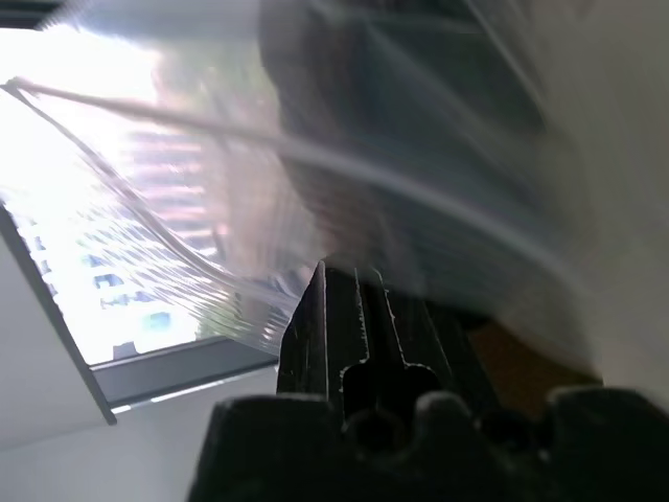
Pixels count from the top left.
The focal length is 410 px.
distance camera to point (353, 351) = 6.3 cm.
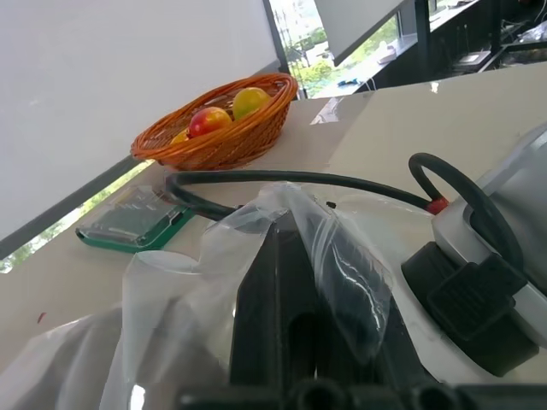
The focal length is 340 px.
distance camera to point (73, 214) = 66.3 cm.
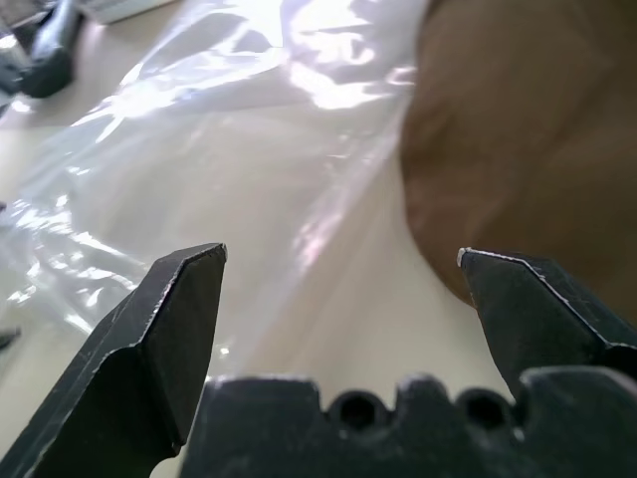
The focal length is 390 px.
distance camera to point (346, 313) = 18.3 cm.
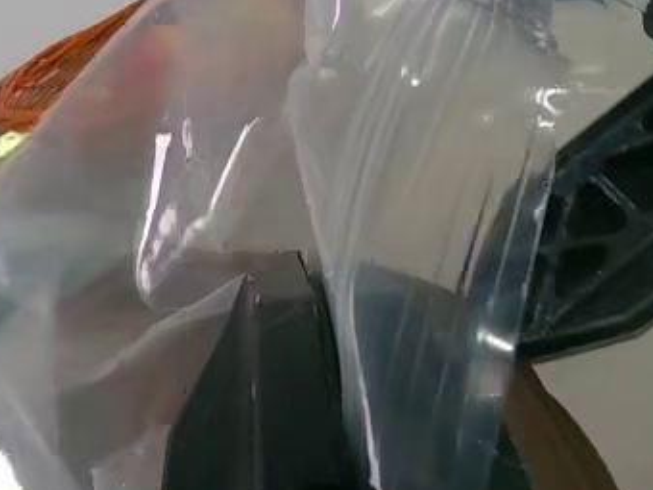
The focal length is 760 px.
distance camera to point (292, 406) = 6.6 cm.
